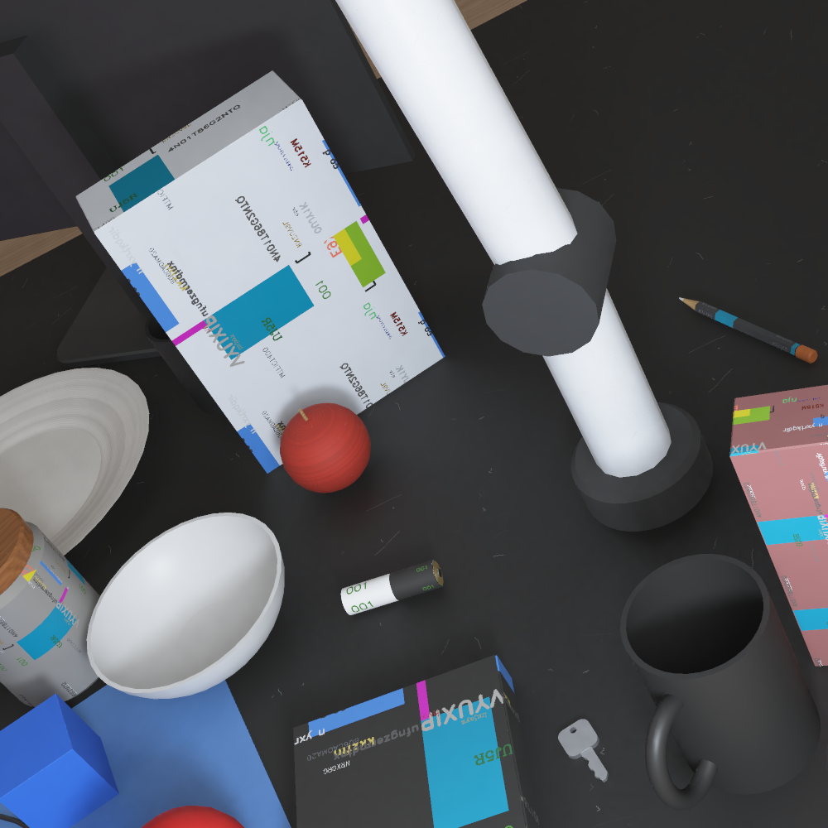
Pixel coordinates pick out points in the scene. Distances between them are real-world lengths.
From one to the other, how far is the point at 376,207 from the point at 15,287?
0.420 meters

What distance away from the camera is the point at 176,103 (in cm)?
113.2

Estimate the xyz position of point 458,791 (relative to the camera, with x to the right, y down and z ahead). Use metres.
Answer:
(0.024, 0.204, 0.769)

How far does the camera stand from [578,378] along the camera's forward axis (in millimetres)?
814

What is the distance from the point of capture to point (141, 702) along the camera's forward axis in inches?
37.63

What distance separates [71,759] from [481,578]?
0.277m

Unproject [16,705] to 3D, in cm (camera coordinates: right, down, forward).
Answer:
(-28.1, 20.6, 100.9)

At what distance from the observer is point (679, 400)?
945 mm

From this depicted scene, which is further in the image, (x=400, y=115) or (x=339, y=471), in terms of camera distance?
(x=400, y=115)

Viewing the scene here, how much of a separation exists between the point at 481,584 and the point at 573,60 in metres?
0.602

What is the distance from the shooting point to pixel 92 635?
3.133ft

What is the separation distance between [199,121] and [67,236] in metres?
2.003

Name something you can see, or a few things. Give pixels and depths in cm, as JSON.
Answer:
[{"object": "pencil", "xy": [753, 330], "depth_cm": 94.9}, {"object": "bowl", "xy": [188, 608], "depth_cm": 99.5}]

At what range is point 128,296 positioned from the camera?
1.284m

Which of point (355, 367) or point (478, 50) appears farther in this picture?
point (355, 367)

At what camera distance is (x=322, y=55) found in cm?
105.7

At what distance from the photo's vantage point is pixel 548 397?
39.39 inches

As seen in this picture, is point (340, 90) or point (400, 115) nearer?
point (340, 90)
